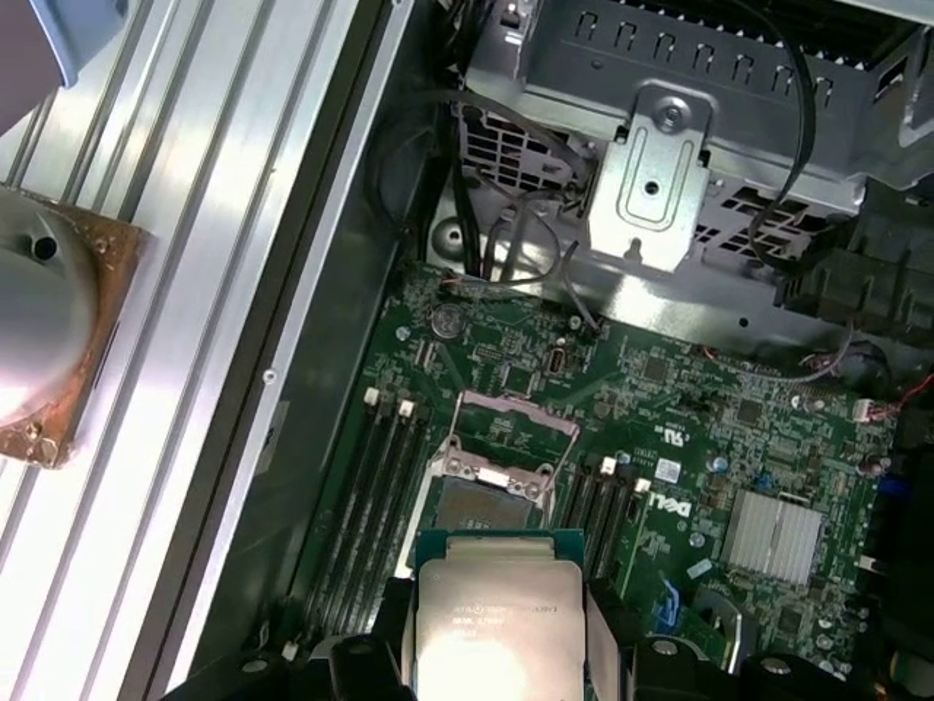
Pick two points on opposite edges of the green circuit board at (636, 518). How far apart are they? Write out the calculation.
Physical span ~ 30.0 cm
Edge pixels: (342, 437), (856, 579)
Apparent span = sqrt((856 - 342)**2 + (579 - 437)**2) = 533 px
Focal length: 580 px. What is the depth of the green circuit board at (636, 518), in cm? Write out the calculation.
Depth = focal length * physical span / apparent span = 580 * 30.0 / 533 = 32.6 cm
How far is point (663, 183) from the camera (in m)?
0.26
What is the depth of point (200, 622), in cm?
18.0
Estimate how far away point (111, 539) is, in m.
0.34
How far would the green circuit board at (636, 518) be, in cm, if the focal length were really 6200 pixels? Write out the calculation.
Depth = focal length * physical span / apparent span = 6200 * 30.0 / 533 = 349.0 cm
